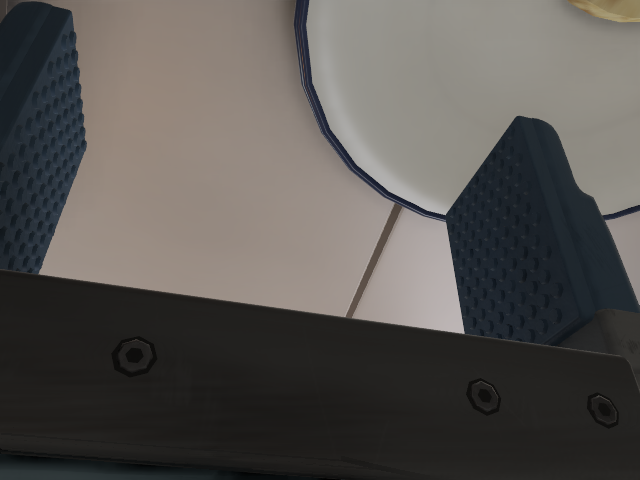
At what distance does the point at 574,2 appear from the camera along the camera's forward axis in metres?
0.192

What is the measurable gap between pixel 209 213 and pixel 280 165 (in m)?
0.054

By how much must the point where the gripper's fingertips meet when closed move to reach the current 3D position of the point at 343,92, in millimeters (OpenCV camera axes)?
(15, -33, 87)

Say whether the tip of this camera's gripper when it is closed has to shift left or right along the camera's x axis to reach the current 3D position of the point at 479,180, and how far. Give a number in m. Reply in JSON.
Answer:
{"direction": "right", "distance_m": 0.046}

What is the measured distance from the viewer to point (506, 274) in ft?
0.384

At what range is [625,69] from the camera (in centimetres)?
22.3

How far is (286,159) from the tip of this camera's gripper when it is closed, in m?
0.139

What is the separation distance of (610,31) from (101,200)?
24.8 centimetres

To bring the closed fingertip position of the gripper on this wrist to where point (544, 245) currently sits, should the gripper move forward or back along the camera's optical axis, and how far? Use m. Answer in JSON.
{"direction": "back", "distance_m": 0.023}

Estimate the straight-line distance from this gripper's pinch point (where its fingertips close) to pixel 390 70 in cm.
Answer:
10.1

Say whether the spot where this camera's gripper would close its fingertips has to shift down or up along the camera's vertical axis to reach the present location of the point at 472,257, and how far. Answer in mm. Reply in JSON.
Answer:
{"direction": "down", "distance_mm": 30}

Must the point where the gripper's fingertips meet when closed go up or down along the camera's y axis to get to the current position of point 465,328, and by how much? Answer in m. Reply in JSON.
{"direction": "down", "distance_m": 0.047}

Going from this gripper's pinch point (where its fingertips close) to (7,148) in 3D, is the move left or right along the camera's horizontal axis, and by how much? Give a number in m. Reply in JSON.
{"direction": "left", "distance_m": 0.042}

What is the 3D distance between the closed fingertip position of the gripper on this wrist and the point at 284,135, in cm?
12.9

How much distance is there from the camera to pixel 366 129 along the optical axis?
23.1 cm

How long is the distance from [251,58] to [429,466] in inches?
7.62

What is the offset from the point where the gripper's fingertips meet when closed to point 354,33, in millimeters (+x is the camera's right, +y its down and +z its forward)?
(19, -49, 69)

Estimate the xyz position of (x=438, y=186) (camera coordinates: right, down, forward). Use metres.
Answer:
(0.056, -0.025, 0.258)

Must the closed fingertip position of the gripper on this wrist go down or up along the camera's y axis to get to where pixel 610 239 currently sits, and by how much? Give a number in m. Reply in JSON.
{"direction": "down", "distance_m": 0.026}

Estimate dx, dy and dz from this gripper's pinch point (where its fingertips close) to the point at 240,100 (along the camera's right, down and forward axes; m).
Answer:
(-0.029, -0.036, 0.111)
